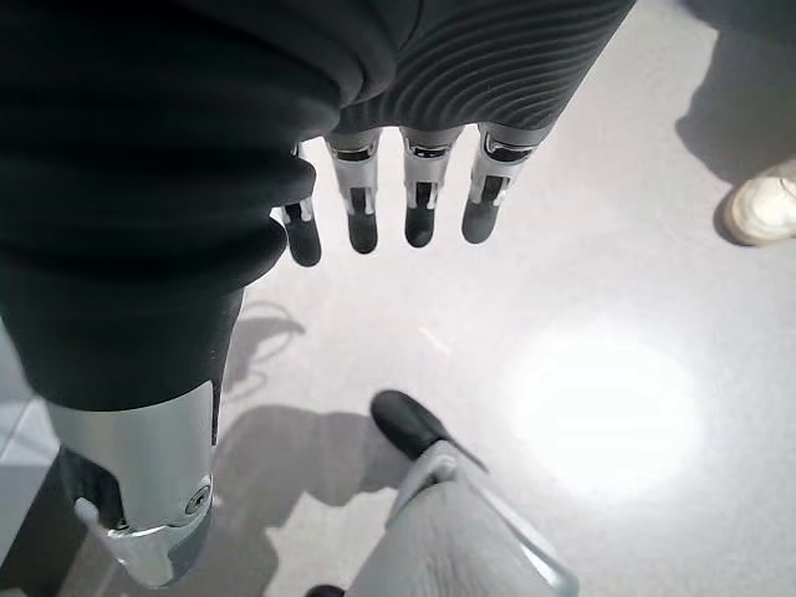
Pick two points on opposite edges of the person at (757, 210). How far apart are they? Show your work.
True size ≈ 9.5 cm
Endpoints: (757, 174), (757, 245)
Size in pixels = 245 - 174 = 71 px
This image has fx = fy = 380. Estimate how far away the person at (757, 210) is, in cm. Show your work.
Distance = focal length · true size / size in pixels = 380 · 9.5 / 71 = 50.8 cm
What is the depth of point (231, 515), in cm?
56.4
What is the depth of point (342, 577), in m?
0.527
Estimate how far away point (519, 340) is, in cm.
54.8
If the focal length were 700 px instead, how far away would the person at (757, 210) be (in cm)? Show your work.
Distance = focal length · true size / size in pixels = 700 · 9.5 / 71 = 93.7 cm
